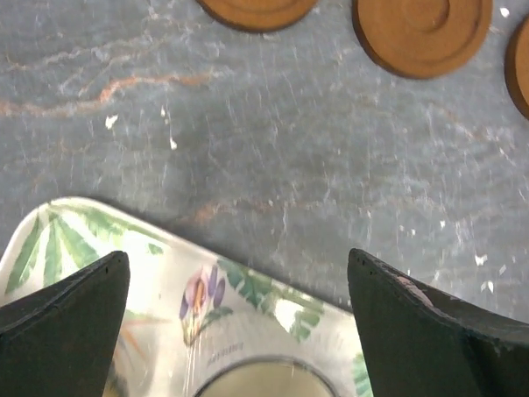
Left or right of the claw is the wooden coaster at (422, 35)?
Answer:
right
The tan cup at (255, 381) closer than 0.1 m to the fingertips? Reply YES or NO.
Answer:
YES
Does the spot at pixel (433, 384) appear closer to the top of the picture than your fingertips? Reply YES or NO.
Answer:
NO
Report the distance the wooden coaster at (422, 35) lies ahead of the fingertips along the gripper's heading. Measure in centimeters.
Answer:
20.8
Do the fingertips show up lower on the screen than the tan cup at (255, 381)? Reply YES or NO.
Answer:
NO
